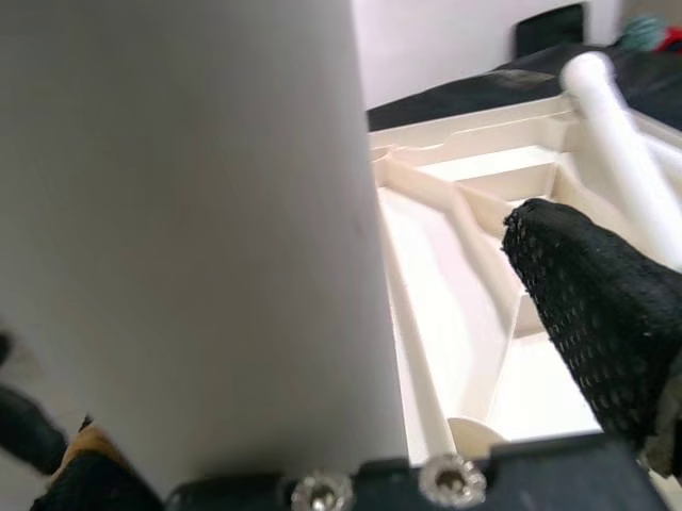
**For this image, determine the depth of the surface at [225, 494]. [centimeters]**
5.5 centimeters

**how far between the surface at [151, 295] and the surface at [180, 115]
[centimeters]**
2.0 centimeters

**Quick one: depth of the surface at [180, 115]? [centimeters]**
4.2 centimeters

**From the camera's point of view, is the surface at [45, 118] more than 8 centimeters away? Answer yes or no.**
no

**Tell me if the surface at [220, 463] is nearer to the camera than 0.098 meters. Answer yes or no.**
yes

